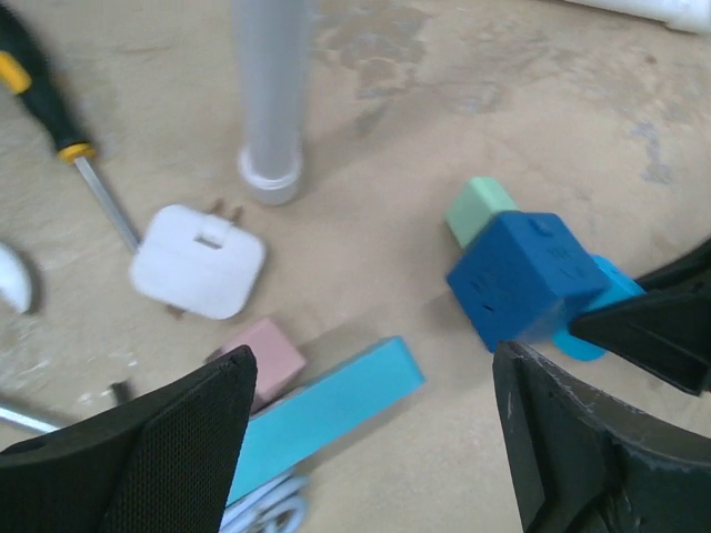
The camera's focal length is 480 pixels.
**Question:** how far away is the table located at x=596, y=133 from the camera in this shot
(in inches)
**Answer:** 14.5

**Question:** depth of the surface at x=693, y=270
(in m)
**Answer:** 0.256

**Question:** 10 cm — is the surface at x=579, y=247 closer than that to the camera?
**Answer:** nope

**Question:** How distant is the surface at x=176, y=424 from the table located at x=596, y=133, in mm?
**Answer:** 381

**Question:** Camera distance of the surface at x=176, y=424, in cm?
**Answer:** 9.6

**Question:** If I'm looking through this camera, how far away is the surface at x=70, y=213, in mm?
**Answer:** 301

